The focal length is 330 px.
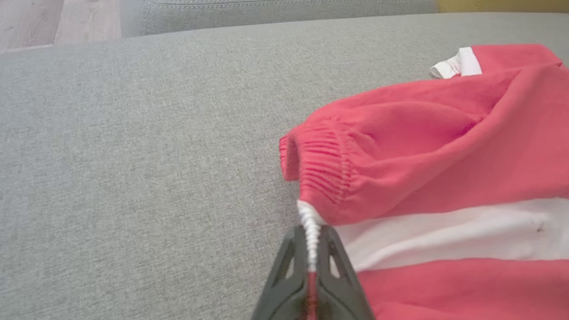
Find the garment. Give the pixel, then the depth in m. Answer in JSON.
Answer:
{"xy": [485, 153], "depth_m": 0.162}

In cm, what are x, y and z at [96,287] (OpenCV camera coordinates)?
(-9.1, 6.2, 15.8)

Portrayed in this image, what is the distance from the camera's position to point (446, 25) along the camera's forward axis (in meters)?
0.402

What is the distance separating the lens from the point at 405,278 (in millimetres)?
126

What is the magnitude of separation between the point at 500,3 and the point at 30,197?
2.547 ft

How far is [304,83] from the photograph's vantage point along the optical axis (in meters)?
0.284

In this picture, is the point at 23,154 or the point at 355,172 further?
the point at 23,154

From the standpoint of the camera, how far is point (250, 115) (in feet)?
0.824

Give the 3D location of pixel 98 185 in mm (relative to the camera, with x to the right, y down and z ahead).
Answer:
(-110, 16, 202)

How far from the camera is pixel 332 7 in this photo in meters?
0.579

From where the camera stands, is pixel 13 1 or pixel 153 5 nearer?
pixel 153 5

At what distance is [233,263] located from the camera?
16.8 centimetres

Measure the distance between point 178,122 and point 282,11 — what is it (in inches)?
15.18

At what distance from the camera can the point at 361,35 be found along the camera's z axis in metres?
0.366

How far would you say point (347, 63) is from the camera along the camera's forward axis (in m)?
0.314

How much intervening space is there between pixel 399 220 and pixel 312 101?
0.482 ft

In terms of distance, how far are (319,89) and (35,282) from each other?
8.88 inches

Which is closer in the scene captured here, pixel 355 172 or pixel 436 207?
pixel 355 172
